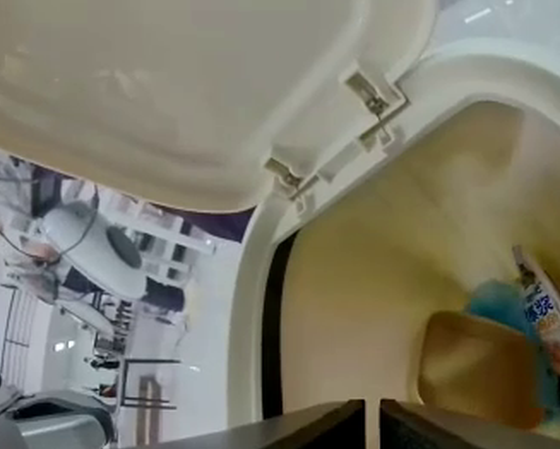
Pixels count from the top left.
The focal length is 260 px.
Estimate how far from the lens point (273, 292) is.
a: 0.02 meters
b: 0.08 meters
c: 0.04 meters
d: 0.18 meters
d
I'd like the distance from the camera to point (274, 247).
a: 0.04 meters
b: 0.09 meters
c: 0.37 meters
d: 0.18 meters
d
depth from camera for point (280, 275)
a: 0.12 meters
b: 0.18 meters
b
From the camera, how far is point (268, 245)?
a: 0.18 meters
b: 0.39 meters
a
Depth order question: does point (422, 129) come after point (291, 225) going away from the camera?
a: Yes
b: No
b
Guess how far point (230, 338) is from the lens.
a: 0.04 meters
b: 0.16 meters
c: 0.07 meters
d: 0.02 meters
b
